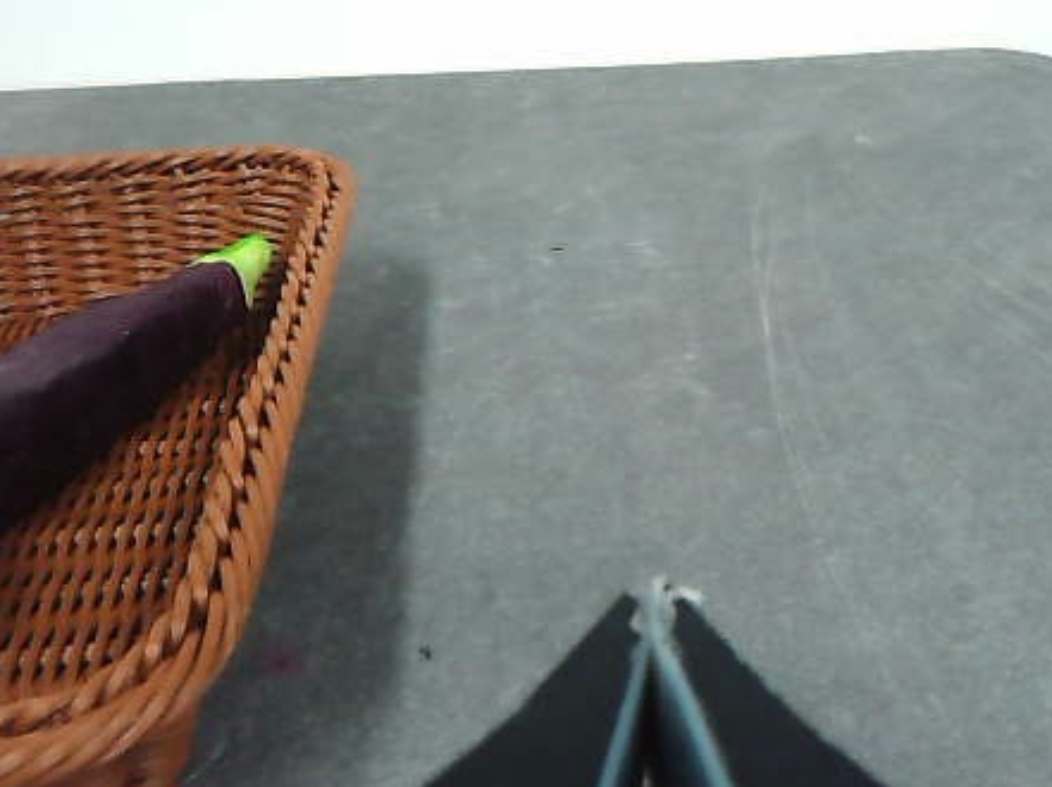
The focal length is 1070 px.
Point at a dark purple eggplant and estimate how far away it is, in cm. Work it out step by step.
Location: (60, 401)
Edges: (39, 331), (103, 457)
Size in pixels = sqrt((103 - 39)^2 + (457 - 331)^2) = 141 px
True size: about 4.1 cm
Distance from the camera = focal length * true size / size in pixels = 1070 * 4.1 / 141 = 31.1 cm
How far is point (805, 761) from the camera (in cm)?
8.8
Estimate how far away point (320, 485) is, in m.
0.340
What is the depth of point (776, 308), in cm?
44.4
